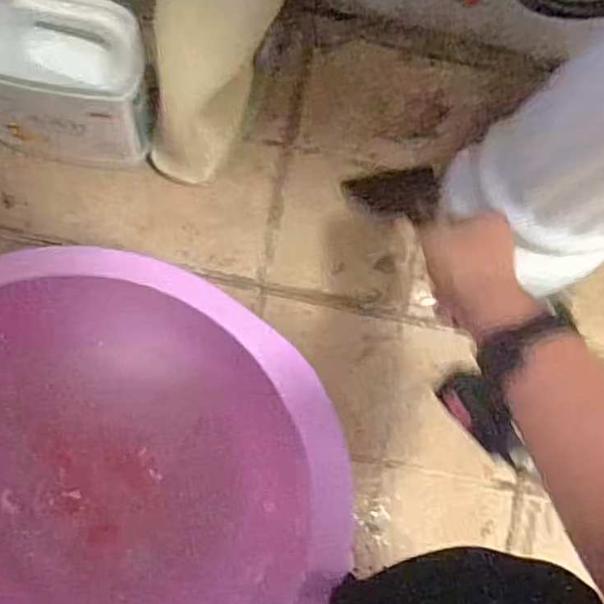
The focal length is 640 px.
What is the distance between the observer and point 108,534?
1.718ft

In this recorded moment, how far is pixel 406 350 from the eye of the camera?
654 millimetres

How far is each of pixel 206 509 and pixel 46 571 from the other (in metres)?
0.143

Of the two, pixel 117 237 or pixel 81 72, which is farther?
pixel 117 237

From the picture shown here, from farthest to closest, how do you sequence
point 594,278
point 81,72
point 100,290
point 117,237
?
point 594,278 → point 117,237 → point 100,290 → point 81,72

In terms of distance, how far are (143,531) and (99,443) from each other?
0.087 meters

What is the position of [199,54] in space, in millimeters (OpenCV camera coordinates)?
(-74, -173, 466)

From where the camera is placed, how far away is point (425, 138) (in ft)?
2.249

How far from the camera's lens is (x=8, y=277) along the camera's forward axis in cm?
47.7

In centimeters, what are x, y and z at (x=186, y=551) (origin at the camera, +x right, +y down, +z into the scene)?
(-10.4, 22.3, 54.6)

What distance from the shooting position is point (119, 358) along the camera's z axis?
53.9 centimetres

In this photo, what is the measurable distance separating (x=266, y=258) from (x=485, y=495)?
32.1cm

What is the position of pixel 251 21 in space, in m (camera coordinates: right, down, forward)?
(-0.037, -0.197, 0.475)

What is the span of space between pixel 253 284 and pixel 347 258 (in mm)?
99

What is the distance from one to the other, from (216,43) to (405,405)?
1.231ft

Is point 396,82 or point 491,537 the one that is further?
point 396,82

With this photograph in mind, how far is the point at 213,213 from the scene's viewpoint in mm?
636

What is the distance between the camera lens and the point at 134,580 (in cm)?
52.2

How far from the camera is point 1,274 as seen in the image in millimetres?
475

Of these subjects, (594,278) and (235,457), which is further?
(594,278)

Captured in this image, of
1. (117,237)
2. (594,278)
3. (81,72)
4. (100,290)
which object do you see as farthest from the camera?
(594,278)

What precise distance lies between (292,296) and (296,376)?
0.183 m

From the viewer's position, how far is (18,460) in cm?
49.0
